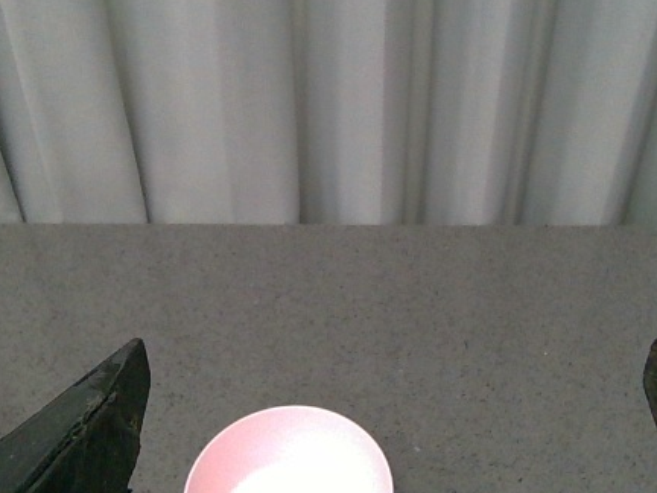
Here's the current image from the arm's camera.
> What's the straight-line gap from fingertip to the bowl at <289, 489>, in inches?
Close to 13.4 inches.
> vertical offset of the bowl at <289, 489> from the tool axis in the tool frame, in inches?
Shift 11.2 inches down.
